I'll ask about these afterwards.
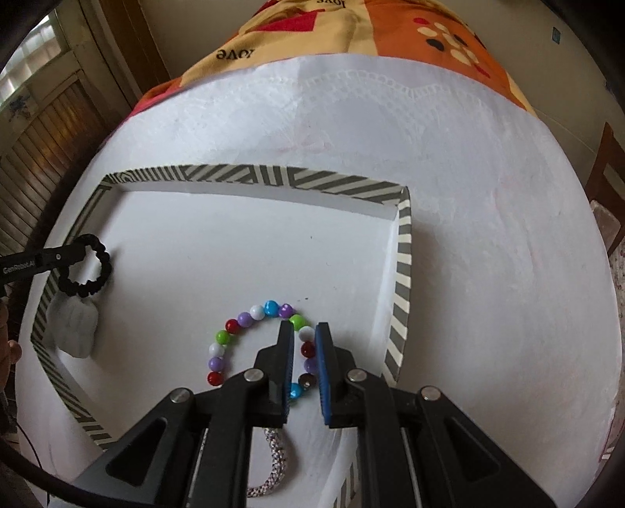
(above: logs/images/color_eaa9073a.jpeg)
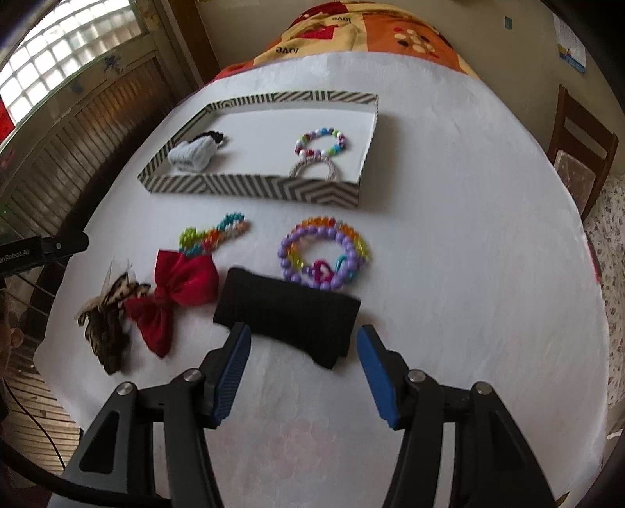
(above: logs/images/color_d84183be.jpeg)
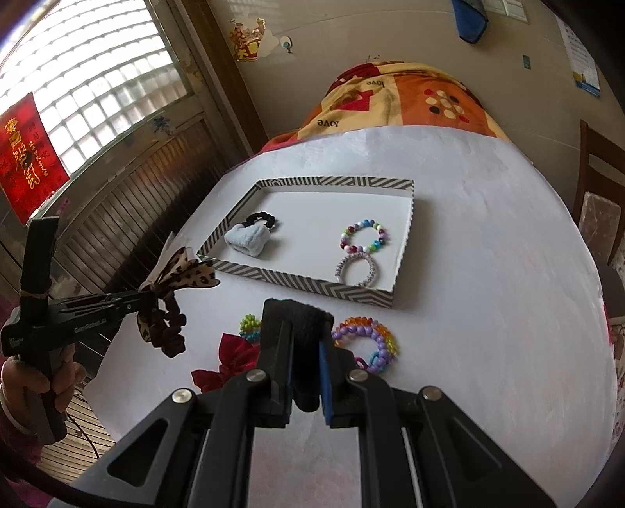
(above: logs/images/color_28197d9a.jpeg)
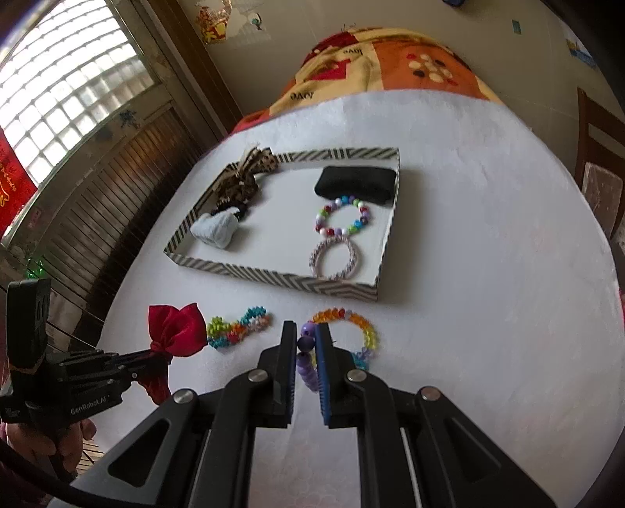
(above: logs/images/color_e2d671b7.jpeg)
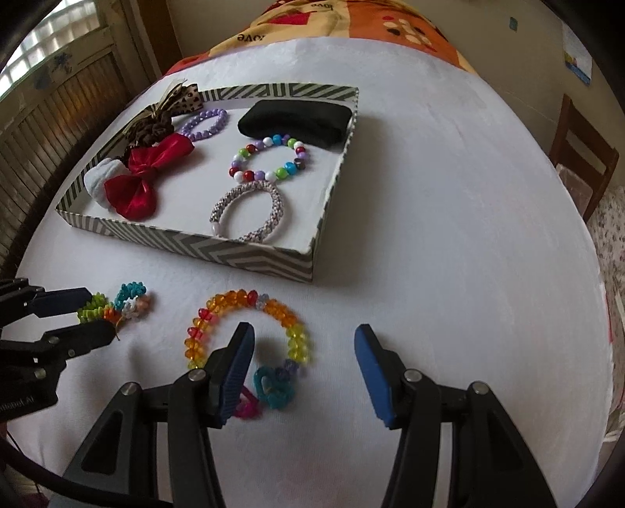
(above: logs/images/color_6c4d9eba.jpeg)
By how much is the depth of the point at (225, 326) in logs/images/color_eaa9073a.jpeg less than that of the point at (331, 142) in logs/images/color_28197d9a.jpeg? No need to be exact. 349 mm
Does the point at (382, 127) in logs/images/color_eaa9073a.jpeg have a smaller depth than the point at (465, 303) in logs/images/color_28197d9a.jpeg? Yep
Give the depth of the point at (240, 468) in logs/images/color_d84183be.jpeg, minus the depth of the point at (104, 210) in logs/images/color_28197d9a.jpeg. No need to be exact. -290 mm
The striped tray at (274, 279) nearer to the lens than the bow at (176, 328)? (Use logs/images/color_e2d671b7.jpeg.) Nope
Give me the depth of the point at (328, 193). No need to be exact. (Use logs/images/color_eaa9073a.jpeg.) Roughly 162 mm
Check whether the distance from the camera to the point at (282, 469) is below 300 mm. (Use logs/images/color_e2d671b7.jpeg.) Yep
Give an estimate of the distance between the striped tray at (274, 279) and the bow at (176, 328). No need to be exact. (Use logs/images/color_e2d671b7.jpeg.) Roughly 115 mm
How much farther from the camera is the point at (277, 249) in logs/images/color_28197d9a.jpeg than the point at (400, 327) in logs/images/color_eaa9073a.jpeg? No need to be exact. 284 mm
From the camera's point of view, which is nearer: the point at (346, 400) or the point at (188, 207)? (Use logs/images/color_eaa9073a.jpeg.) The point at (346, 400)
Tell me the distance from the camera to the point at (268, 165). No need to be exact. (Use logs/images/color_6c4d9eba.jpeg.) Roughly 196 mm
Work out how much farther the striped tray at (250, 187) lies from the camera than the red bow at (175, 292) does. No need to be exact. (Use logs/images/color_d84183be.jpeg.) Roughly 43 mm
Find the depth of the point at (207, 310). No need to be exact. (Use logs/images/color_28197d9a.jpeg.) Roughly 350 mm
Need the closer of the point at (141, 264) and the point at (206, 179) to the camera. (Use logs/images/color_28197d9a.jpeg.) The point at (141, 264)
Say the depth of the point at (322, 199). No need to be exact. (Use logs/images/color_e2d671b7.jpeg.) Roughly 331 mm
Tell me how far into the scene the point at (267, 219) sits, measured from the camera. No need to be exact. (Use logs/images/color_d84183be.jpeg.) Roughly 243 mm
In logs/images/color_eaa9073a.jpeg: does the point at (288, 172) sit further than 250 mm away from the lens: Nope
